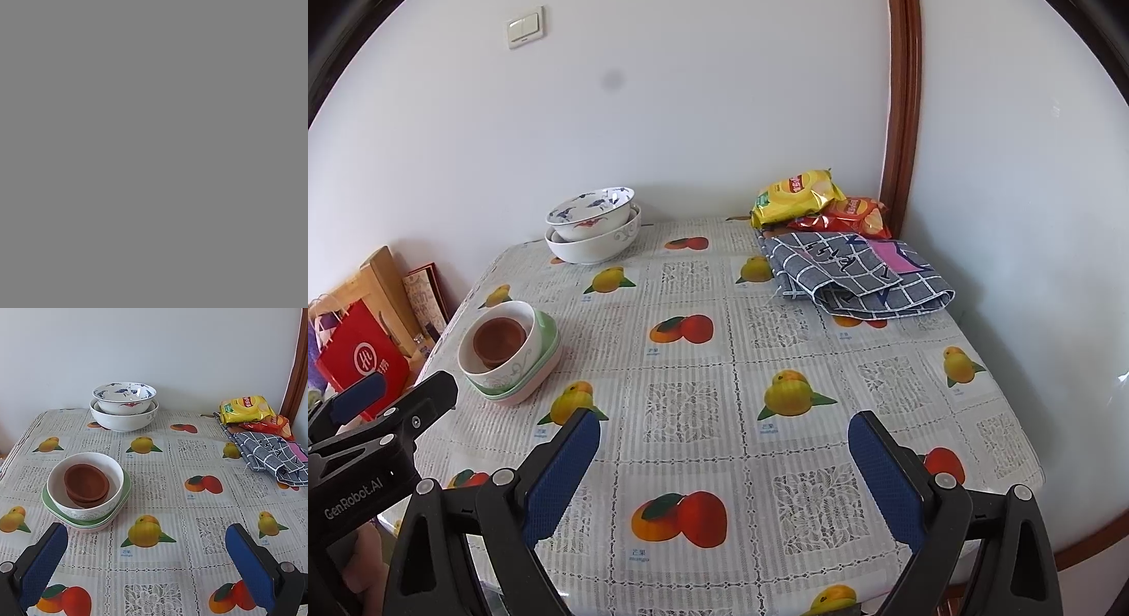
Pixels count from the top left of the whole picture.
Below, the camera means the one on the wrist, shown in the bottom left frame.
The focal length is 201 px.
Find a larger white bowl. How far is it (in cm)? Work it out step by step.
Position in the image: (124, 420)
Edges: (92, 417), (155, 417)
Size in pixels = 155 - 92 = 63 px
Real size ≈ 16.6 cm
Distance from the camera = focal length × real size / size in pixels = 201 × 16.6 / 63 = 53.0 cm
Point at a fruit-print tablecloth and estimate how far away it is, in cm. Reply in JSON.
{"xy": [150, 569], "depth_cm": 26.8}
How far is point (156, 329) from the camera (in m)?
0.52
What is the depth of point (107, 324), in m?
0.49
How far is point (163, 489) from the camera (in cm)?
39.3
